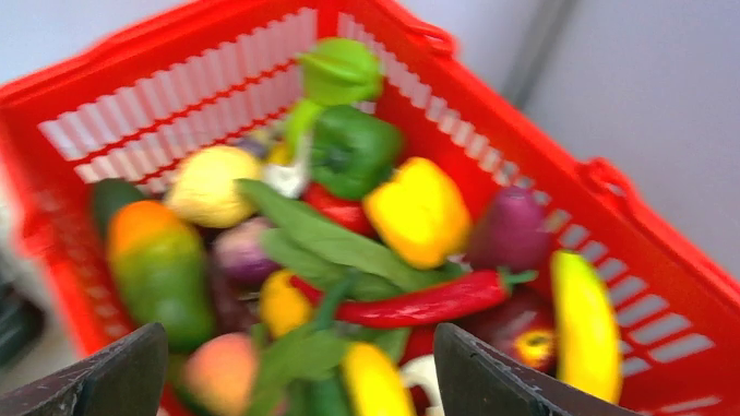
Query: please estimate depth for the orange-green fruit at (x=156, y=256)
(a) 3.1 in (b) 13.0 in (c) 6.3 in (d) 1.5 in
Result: b
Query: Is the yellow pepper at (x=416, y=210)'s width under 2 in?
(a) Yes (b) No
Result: b
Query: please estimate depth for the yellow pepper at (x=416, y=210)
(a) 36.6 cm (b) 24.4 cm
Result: a
